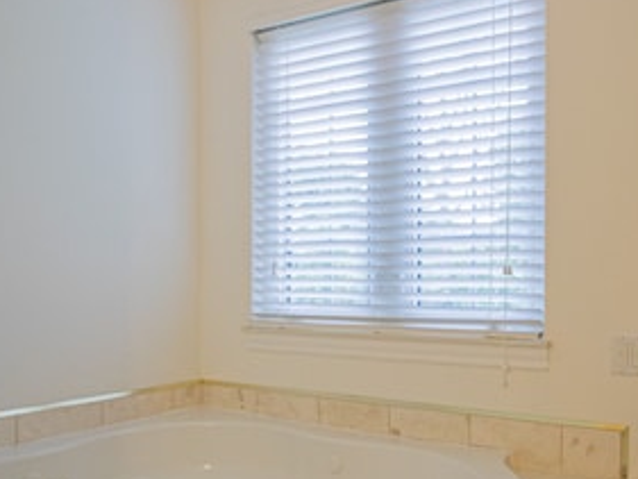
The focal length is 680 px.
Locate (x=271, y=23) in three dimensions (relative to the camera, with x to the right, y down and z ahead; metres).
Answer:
(-0.17, -0.82, 2.71)

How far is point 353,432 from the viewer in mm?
2355

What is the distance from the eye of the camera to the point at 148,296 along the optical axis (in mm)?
2714

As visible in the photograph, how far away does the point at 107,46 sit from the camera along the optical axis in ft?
8.57

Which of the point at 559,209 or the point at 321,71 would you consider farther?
the point at 321,71

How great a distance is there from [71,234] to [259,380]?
0.87 meters

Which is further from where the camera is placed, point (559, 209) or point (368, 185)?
point (368, 185)

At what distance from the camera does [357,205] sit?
8.15ft

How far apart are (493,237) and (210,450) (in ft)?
4.27

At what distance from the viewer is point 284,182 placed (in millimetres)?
2703

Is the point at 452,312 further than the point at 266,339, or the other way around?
the point at 266,339

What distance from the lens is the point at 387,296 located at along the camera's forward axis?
239 centimetres

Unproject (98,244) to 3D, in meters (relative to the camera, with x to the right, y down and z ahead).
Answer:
(-0.77, 0.02, 2.56)

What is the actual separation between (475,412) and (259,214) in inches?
46.8

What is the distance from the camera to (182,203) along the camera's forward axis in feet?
9.40

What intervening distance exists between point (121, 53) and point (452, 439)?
1.83 m

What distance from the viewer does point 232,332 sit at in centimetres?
281

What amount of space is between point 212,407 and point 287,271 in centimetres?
66

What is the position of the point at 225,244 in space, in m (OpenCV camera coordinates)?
(-0.37, 0.03, 2.86)

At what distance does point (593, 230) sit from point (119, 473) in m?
1.77

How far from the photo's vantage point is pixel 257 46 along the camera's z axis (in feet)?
9.19
